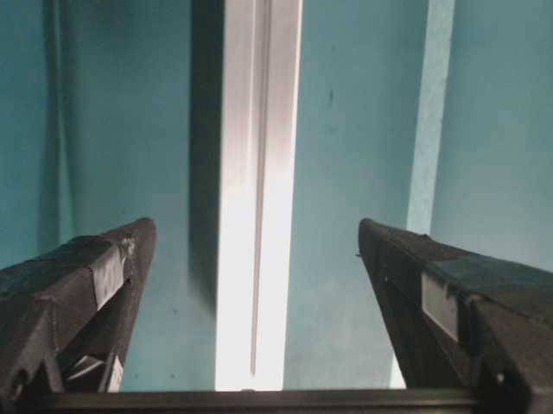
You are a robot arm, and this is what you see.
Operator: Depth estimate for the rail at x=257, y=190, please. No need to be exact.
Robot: about 0.22 metres
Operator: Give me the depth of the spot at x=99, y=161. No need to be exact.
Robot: about 0.28 metres
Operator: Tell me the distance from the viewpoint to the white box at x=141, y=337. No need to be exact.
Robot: I'd need a view that shows the white box, and this one doesn't.
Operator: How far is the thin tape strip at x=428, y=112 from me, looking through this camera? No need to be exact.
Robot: about 0.26 metres
